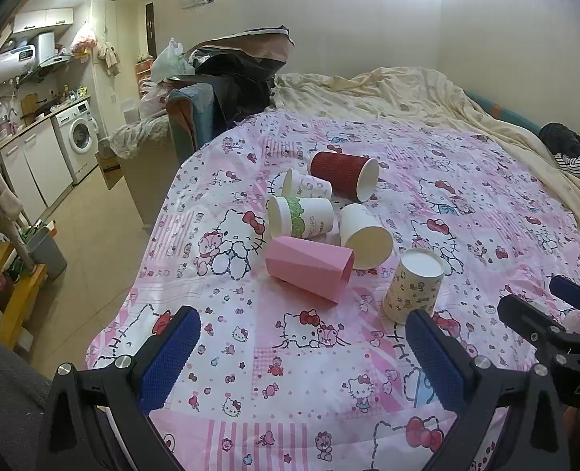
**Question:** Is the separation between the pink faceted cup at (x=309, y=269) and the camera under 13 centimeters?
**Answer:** no

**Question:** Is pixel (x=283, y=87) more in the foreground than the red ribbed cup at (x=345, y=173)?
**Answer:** no

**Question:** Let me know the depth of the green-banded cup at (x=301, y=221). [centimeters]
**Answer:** 32.8 centimeters

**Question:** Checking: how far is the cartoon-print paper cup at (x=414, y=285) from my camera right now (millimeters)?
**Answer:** 228 millimeters

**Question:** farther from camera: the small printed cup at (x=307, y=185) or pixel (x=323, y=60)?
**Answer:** pixel (x=323, y=60)

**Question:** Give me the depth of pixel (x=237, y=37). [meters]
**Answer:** 0.949 meters

